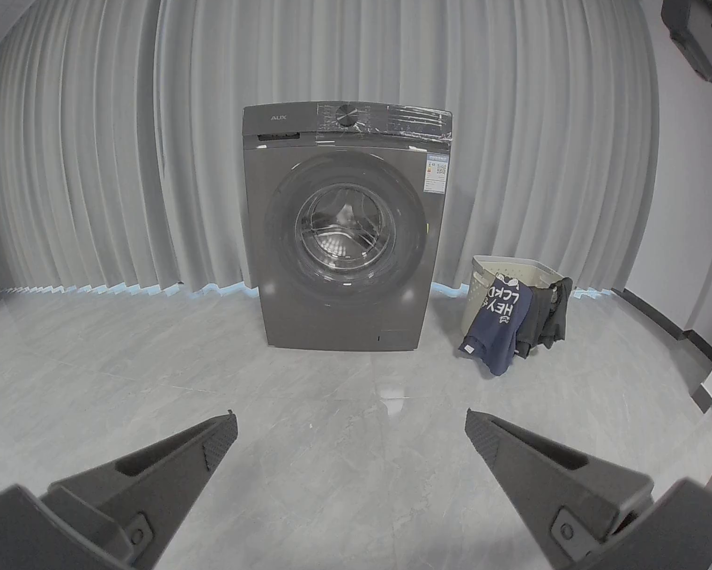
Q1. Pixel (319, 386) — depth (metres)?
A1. 0.778 metres

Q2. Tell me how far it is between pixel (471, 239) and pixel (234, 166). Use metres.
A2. 1.304 metres

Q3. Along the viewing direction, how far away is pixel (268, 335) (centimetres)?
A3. 89.4 centimetres

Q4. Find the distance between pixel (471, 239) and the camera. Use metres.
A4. 1.302 metres

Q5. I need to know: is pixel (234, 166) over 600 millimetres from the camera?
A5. yes

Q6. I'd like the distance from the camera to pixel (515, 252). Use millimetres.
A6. 1361 millimetres

